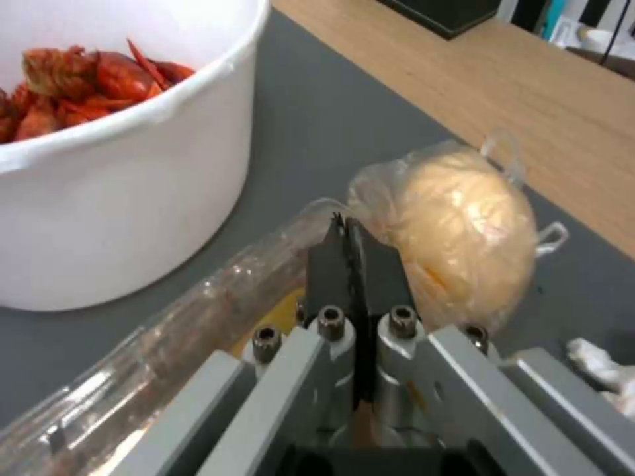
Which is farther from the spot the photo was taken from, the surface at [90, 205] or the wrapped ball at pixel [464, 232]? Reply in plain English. Of the surface at [90, 205] and the wrapped ball at pixel [464, 232], the camera is farther from the wrapped ball at pixel [464, 232].
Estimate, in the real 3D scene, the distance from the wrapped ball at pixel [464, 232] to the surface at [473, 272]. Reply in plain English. distance from the wrapped ball at pixel [464, 232] to the surface at [473, 272] is roughly 1.5 cm
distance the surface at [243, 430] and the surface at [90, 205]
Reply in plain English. The real-world distance between the surface at [243, 430] and the surface at [90, 205] is approximately 11.0 cm.
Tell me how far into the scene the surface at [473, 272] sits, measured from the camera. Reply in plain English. As far as I can tell, the surface at [473, 272] is 15.6 cm from the camera.
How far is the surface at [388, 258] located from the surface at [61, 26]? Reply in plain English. The estimated distance from the surface at [61, 26] to the surface at [388, 258] is 29.0 cm.
